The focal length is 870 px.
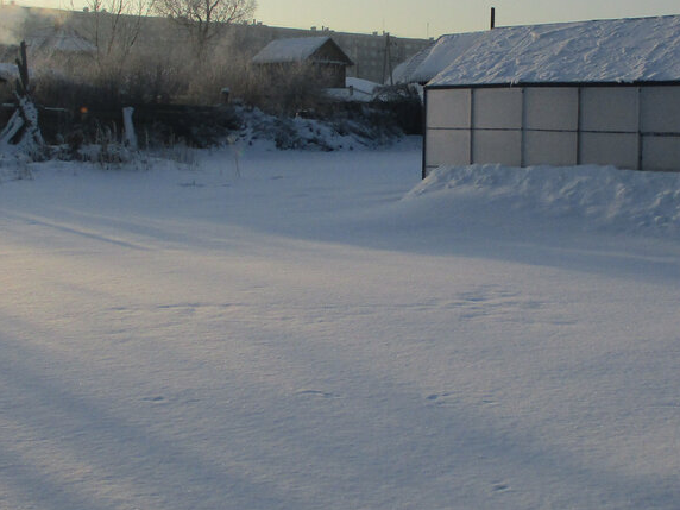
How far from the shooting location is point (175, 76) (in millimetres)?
34498

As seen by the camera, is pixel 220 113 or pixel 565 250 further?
pixel 220 113

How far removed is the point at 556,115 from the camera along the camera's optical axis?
15.1 m

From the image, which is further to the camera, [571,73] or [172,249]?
[571,73]

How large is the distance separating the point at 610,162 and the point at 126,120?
56.7ft

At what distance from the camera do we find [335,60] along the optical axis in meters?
55.9

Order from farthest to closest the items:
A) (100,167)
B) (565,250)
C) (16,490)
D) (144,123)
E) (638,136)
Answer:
(144,123) > (100,167) > (638,136) > (565,250) > (16,490)

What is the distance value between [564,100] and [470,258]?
563cm

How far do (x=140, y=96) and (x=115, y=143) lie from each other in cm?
768

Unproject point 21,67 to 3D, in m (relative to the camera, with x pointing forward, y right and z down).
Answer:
(25.82, -9.16, -5.51)

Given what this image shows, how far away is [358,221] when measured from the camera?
1396 centimetres

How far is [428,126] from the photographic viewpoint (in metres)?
17.3

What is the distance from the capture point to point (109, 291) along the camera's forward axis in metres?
8.81

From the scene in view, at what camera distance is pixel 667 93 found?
1364 cm

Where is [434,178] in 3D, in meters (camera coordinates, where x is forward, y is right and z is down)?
(16.25, 1.78, -1.45)

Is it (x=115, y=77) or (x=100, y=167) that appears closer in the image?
(x=100, y=167)

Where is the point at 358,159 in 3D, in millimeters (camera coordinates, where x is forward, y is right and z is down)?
(29823, 641, -3314)

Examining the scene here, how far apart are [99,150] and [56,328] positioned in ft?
54.0

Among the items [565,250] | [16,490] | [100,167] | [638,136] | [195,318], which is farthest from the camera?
[100,167]

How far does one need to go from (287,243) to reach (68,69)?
24773mm

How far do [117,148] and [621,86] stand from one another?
1368 centimetres

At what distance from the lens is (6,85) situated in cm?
3083

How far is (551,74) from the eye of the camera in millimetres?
15328
